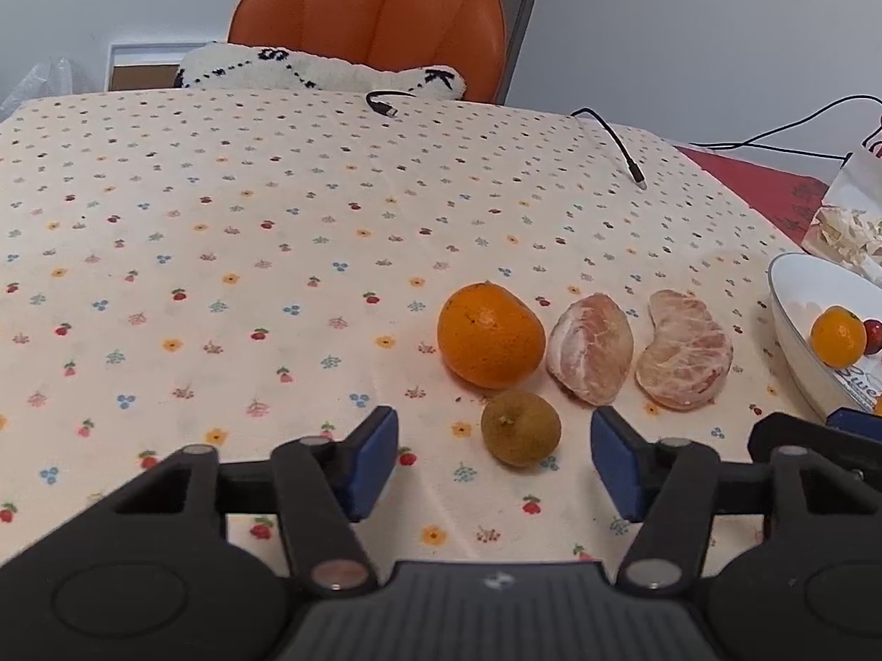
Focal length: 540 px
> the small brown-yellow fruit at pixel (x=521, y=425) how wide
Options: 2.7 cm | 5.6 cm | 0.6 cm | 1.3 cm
2.7 cm
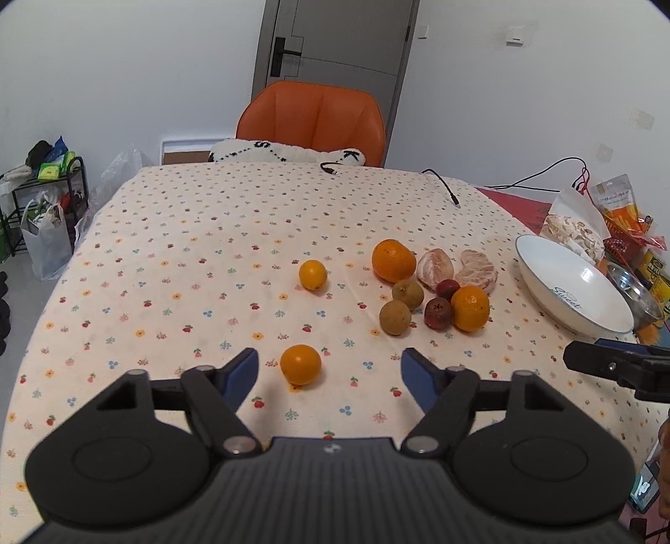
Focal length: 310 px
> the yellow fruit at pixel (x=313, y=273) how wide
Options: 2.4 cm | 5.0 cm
2.4 cm
